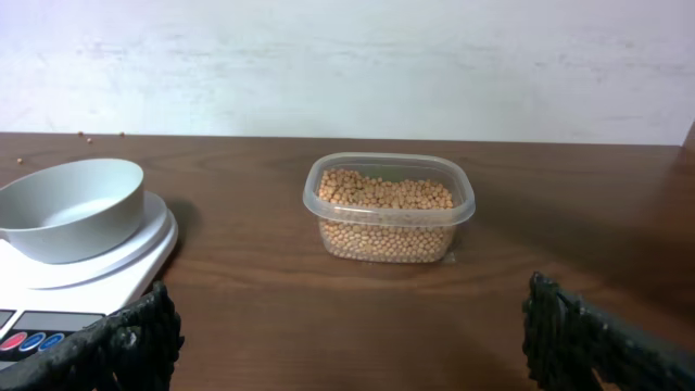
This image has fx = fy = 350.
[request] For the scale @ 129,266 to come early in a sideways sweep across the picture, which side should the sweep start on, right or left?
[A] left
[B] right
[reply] [A]
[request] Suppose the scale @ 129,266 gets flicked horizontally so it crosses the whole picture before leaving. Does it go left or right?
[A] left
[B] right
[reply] [B]
